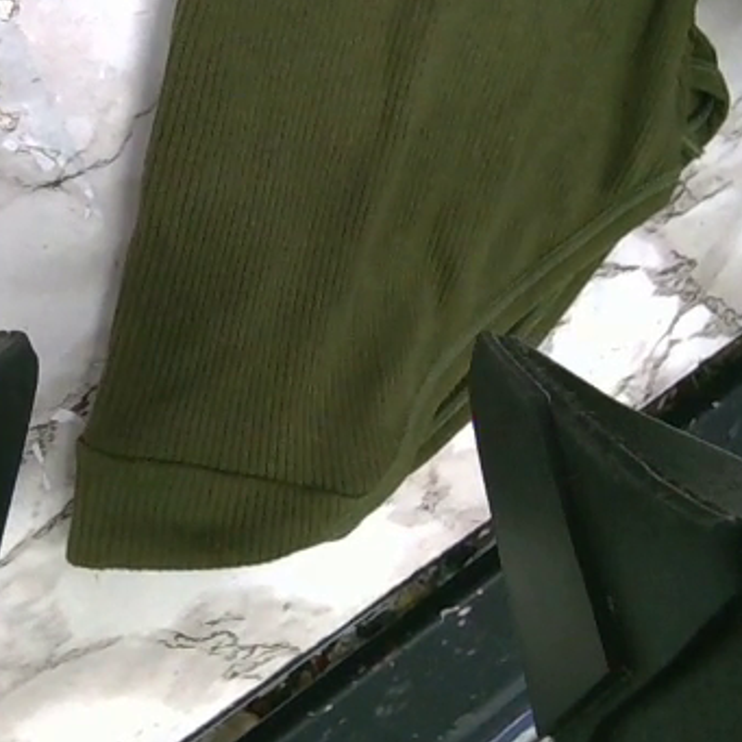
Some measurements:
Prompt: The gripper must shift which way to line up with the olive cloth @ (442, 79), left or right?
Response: I'm going with right.

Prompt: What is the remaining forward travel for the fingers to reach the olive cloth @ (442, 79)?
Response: About 7.7cm, forward only.

